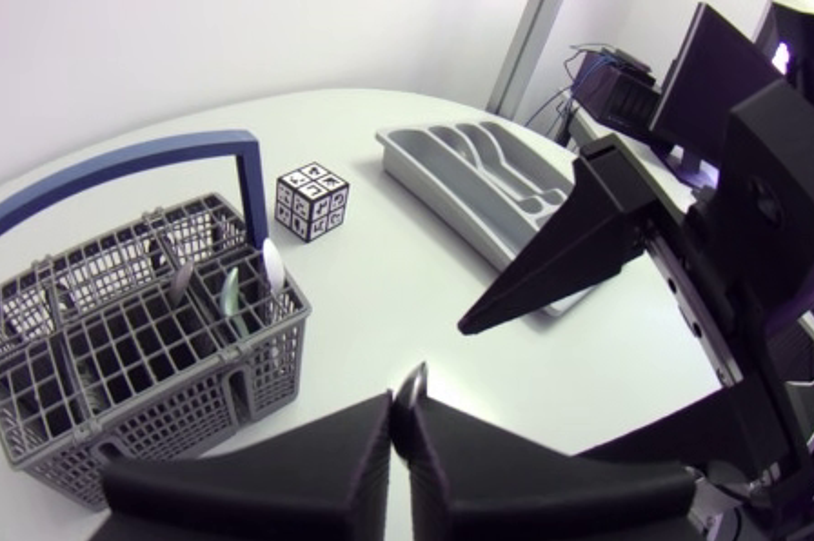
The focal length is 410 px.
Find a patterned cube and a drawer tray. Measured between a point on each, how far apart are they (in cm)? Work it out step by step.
Patterned cube: pixel (311, 200), depth ≈ 42.6 cm
Drawer tray: pixel (498, 164), depth ≈ 66.8 cm
Difference in the image plane ≈ 29.2 cm
Depth difference = 66.8 - 42.6 = 24.2 cm
Straight-line distance = sqrt(difference in the image plane^2 + depth difference^2) = sqrt(29.2^2 + 24.2^2) = 37.9 cm
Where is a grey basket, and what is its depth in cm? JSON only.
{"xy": [133, 354], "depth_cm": 20.8}
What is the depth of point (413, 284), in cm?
46.0
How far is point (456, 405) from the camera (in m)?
0.370
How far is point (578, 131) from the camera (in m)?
1.225
